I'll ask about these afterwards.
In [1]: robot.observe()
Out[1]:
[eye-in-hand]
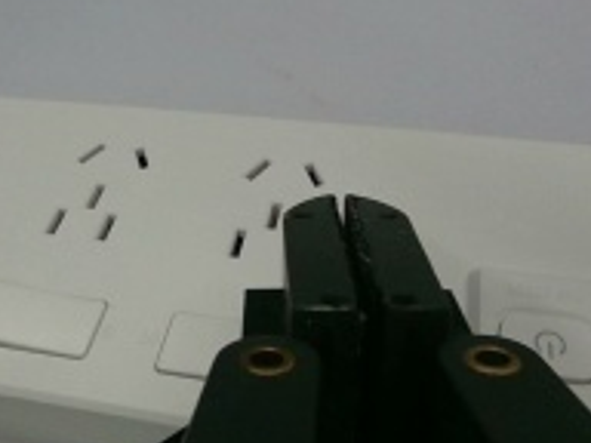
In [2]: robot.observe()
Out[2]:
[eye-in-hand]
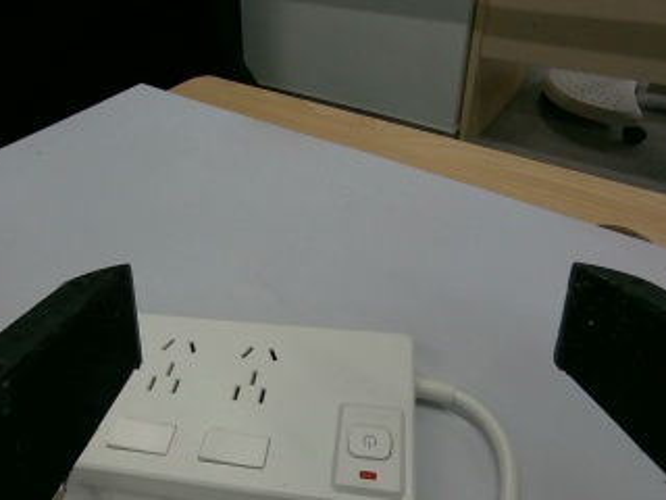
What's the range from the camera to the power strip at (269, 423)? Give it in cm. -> As far as I can tell, the power strip at (269, 423) is 20.0 centimetres from the camera.
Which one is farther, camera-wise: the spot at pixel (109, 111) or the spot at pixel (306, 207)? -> Of the spot at pixel (109, 111) and the spot at pixel (306, 207), the one farther from the camera is the spot at pixel (109, 111).
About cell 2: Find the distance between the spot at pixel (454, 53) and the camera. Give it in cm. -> The spot at pixel (454, 53) is at a depth of 131.6 centimetres.
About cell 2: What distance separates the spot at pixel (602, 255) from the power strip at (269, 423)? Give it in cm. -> A string stretched from the spot at pixel (602, 255) to the power strip at (269, 423) would measure 24.1 centimetres.
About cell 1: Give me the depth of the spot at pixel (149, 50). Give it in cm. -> The spot at pixel (149, 50) lies at roughly 24.0 centimetres from the camera.
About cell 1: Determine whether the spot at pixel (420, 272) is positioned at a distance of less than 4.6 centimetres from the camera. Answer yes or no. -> no
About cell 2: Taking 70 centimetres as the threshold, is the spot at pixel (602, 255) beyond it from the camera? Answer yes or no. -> no
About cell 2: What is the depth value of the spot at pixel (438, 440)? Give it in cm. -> The camera's distance to the spot at pixel (438, 440) comes out to 21.7 centimetres.
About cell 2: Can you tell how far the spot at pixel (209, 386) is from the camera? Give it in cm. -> The spot at pixel (209, 386) appears at a camera distance of 21.4 centimetres.
